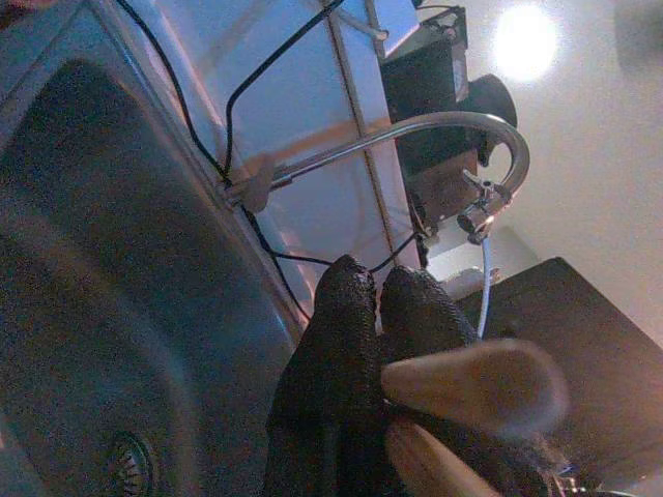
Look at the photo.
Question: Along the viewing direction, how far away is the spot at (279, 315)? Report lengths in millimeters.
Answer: Approximately 570mm.

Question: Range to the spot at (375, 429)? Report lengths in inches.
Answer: Maybe 2.4in.

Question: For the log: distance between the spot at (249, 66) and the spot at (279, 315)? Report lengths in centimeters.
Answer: Estimated: 31.2cm.

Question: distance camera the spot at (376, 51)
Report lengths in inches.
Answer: The depth is 17.8in.

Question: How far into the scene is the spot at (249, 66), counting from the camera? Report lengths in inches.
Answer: Roughly 17.5in from the viewpoint.

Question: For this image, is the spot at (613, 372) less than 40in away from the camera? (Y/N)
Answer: Y

